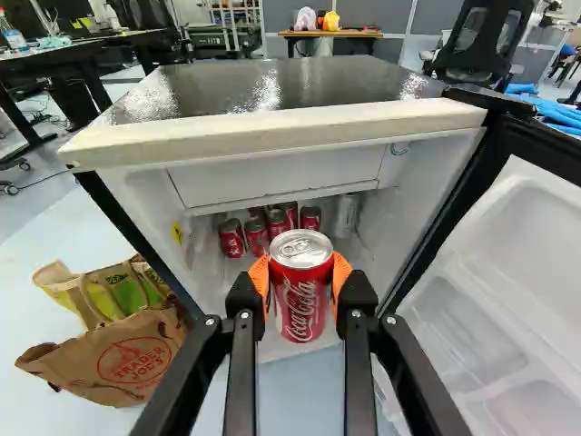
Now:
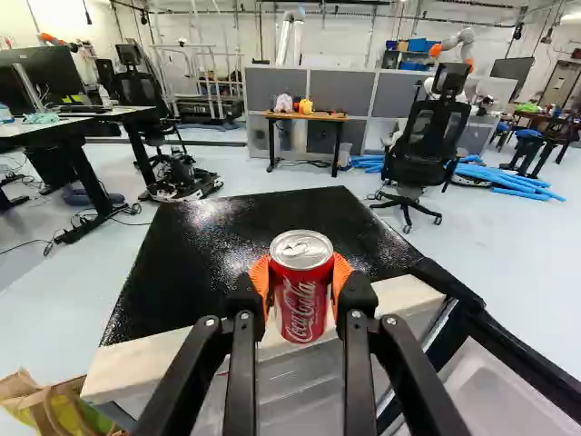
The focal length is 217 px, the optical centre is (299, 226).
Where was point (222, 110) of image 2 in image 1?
[238, 40]
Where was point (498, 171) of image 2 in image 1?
[555, 104]
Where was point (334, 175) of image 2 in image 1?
hidden
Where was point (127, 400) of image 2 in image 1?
[114, 179]
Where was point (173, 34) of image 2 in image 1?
out of view
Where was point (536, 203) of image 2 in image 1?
out of view
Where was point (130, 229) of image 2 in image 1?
hidden
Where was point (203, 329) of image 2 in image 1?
on the gripper
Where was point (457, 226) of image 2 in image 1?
hidden
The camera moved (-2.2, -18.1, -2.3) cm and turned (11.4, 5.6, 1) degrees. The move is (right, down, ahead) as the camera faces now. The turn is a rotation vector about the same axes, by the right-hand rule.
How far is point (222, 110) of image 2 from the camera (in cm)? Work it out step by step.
Match in image 1: (238, 40)
Lens distortion: small
Without the rotation = (238, 40) rotated by (-11.4, -5.6, -1) degrees = (222, 102)
Shift in y = 102 - 110 = -8 px, too small to triangulate
Depth by eye: about 505.6 cm
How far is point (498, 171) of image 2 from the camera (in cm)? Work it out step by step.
Match in image 1: (555, 104)
Lens distortion: too large to triangulate
Depth by eye: about 281.2 cm
